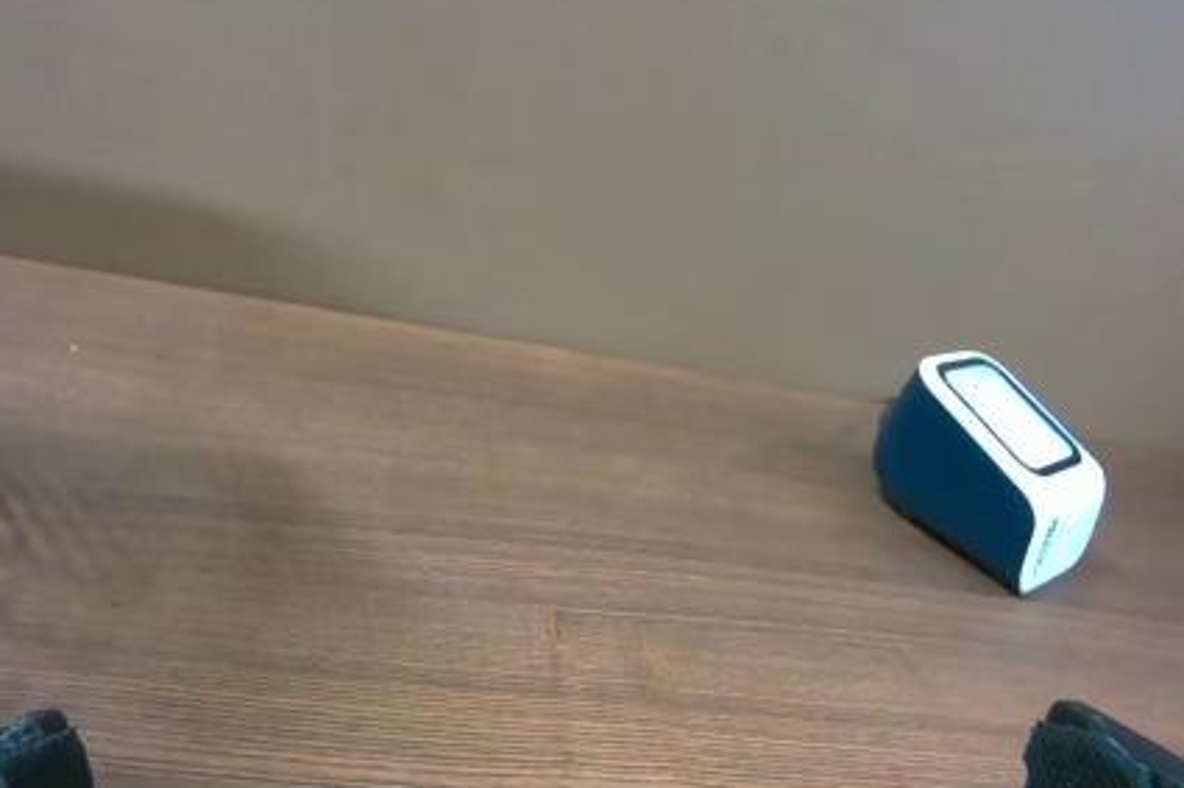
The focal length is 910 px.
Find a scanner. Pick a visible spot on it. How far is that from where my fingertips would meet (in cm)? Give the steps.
Where the fingertips would meet: pixel (548, 758), depth ~ 9.5 cm
Scanner: pixel (995, 466), depth ~ 47.4 cm
Forward = object depth - fingertip depth = 47.4 - 9.5 = 37.9 cm
Right of the fingertips ~ 23.2 cm
Down from the fingertips ~ -1.9 cm
Distance = sqrt(forward**2 + right**2 + down**2) = sqrt(37.9**2 + 23.2**2 + (-1.9)**2) = 44.5 cm
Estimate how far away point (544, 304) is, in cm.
62.7
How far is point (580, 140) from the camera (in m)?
0.571
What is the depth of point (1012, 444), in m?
0.484
